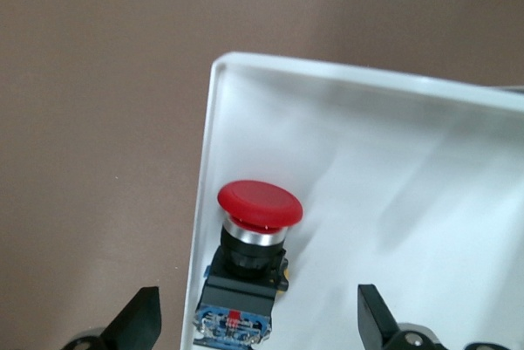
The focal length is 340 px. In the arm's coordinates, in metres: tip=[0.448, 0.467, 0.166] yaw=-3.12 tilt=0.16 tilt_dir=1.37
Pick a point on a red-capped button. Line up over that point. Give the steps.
Red-capped button: at (256, 204)
Where the gripper would land: (266, 239)
Gap right in the picture ≈ -0.006 m
Gap up in the picture ≈ 0.022 m
Picture right, in the arm's axes = (cos(yaw), sin(yaw)) = (cos(-3.12), sin(-3.12)) = (-1.000, -0.022)
Picture up, in the arm's axes = (-sin(yaw), cos(yaw)) = (0.022, -1.000)
Move = gap right × picture right + gap up × picture up = -0.006 × (-1.000, -0.022) + 0.022 × (0.022, -1.000) = (0.006, -0.022) m
Target = tip + move = (0.448, 0.467) + (0.006, -0.022) = (0.454, 0.445) m
Distance to move = √(0.006² + (-0.022)²) = 0.023 m
Lined up already (within 0.02 m)? 0.023 ≥ 0.02, so no
